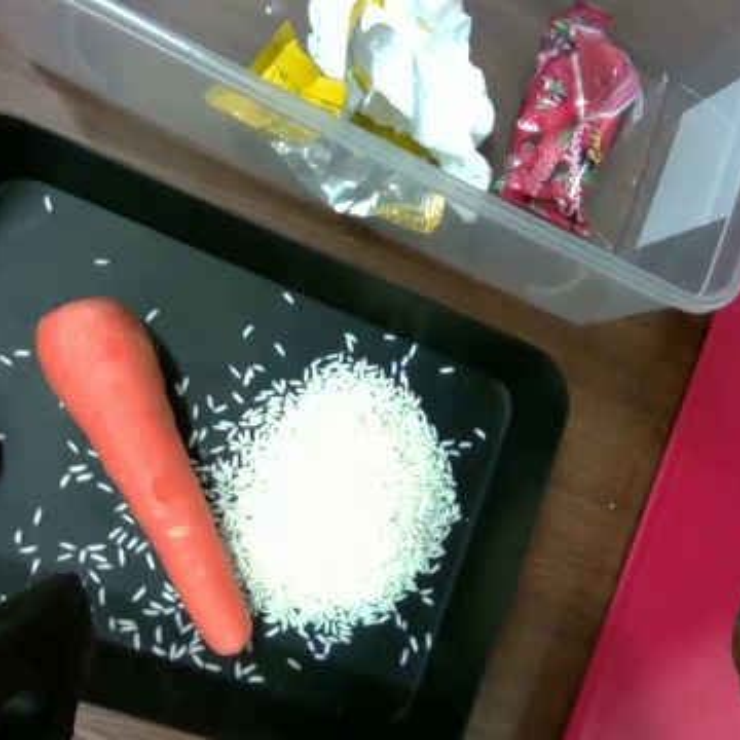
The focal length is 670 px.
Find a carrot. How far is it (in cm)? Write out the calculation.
Location: (93, 340)
Opposite edges: (71, 305), (243, 648)
Apparent size = √((243 − 71)² + (648 − 305)²) = 384 px
Physical size ≈ 14.7 cm
Distance from the camera = focal length × physical size ÷ apparent size = 670 × 14.7 ÷ 384 = 25.6 cm
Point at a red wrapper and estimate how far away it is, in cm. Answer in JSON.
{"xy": [586, 79], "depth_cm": 32.0}
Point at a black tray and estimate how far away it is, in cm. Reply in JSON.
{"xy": [15, 208], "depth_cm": 27.7}
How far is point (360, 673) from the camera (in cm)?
29.2
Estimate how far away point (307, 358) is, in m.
0.301
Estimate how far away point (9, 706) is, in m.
0.080
